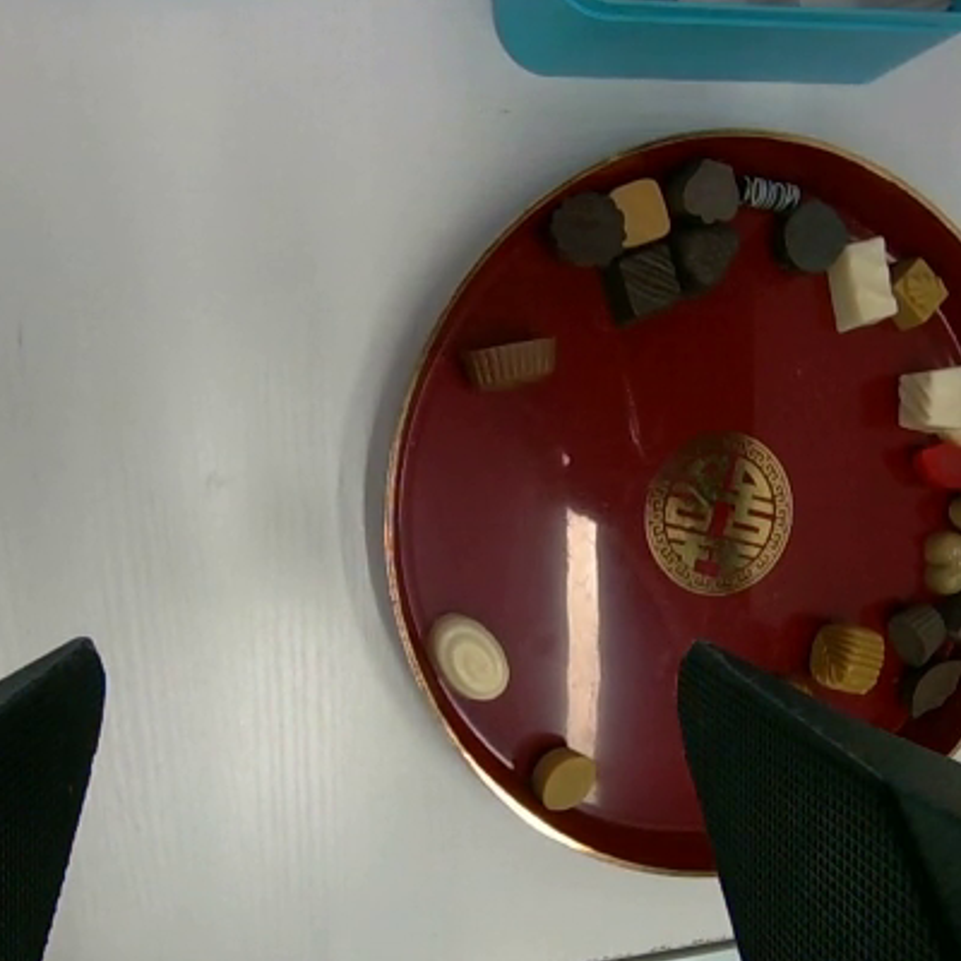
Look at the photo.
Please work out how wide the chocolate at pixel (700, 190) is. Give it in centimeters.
2.9 cm
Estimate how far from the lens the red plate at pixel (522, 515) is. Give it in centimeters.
37.8 cm
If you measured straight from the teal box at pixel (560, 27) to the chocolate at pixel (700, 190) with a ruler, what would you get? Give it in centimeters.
8.2 cm
